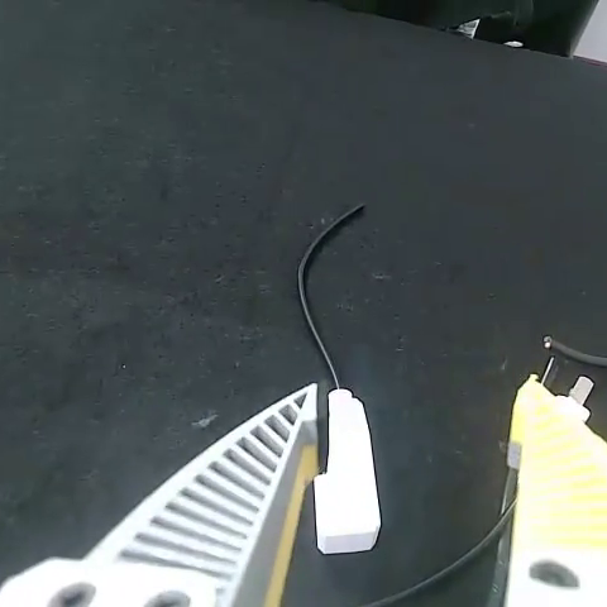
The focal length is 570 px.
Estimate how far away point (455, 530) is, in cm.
21.4
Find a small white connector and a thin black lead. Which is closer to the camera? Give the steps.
Small white connector: at (347, 474), depth ≈ 19.2 cm
Thin black lead: at (302, 285), depth ≈ 26.1 cm
Comparison: 19.2 < 26.1
Closer to the camera: small white connector
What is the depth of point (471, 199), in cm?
31.2
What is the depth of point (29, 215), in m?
0.266
